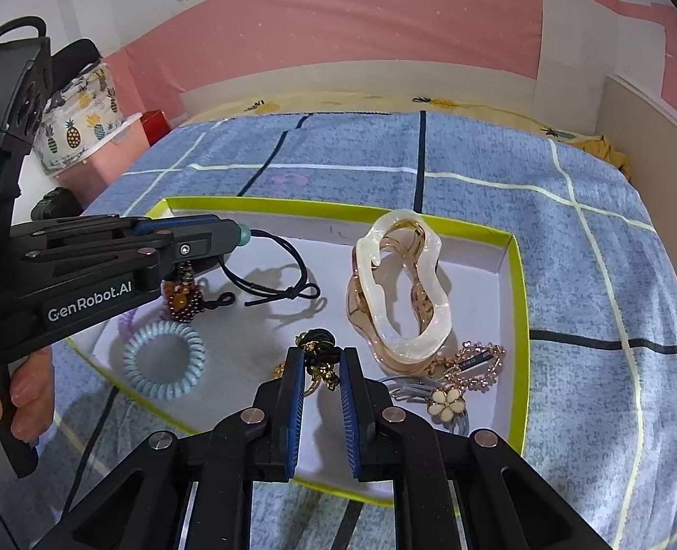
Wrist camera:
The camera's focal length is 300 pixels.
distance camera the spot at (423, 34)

around 82.9 centimeters

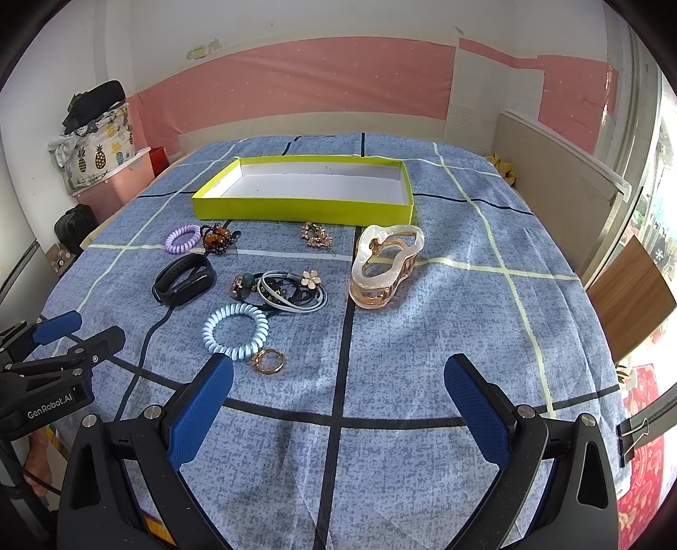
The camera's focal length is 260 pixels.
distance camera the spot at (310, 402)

around 15.5 centimeters

